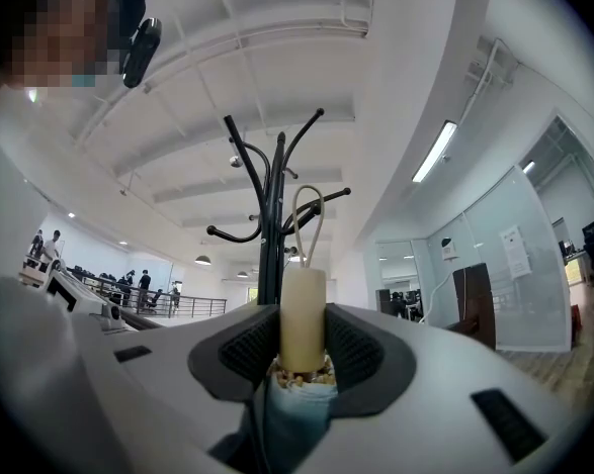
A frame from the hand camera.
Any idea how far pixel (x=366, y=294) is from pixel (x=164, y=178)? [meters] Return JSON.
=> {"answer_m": 5.21}
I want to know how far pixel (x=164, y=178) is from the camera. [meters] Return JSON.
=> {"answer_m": 2.89}
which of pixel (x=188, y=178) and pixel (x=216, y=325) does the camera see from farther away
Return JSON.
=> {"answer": "pixel (x=188, y=178)"}
